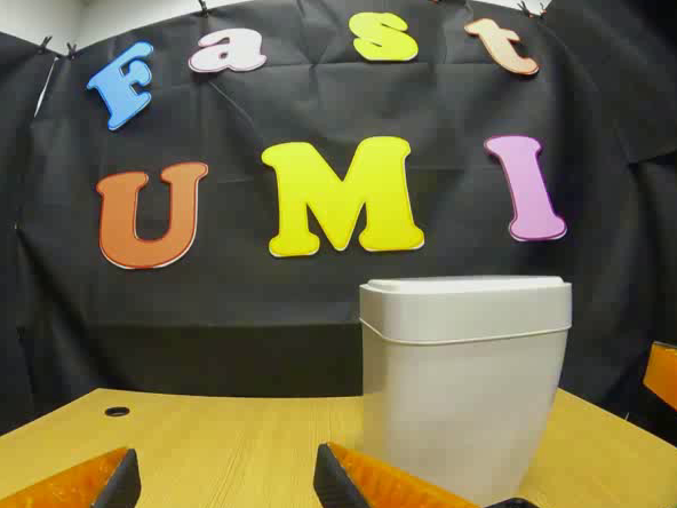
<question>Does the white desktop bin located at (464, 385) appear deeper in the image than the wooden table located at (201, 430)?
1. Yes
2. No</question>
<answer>2. No</answer>
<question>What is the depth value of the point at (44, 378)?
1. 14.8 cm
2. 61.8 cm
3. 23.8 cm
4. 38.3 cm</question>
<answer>2. 61.8 cm</answer>
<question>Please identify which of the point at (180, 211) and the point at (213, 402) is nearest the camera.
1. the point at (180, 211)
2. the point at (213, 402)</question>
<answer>2. the point at (213, 402)</answer>
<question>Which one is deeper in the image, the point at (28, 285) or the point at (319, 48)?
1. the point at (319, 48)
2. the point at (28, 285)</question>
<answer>1. the point at (319, 48)</answer>
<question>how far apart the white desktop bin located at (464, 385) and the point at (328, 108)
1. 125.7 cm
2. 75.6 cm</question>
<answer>2. 75.6 cm</answer>
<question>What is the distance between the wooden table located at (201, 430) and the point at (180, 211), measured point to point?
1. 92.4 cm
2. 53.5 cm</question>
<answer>2. 53.5 cm</answer>
